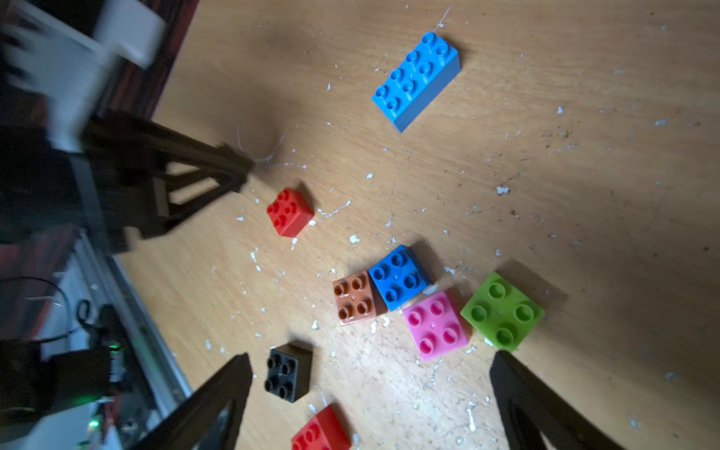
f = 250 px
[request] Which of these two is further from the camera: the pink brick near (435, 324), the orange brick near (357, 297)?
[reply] the orange brick
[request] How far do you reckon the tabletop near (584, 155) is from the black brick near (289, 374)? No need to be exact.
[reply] ~247 millimetres
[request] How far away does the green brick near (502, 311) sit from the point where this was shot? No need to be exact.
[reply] ~142 millimetres
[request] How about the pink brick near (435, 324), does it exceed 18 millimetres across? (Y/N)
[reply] Y
